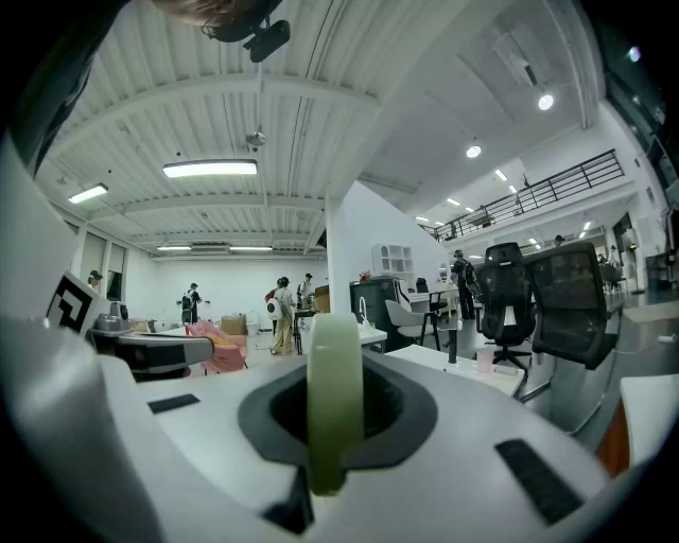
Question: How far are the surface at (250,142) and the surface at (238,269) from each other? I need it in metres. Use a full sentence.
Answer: distance from the surface at (250,142) to the surface at (238,269) is roughly 4.584 m

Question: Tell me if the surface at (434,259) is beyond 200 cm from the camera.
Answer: Yes

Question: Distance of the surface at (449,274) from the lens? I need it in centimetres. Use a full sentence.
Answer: Seen from the camera, the surface at (449,274) lies at a depth of 445.8 cm.

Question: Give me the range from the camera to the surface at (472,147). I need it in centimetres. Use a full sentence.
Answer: The z-distance from the camera to the surface at (472,147) is 338.8 cm.

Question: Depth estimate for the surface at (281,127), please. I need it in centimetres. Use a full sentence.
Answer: Along the camera's viewing axis, the surface at (281,127) is 130.4 cm out.

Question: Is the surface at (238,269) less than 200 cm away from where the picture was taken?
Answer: No

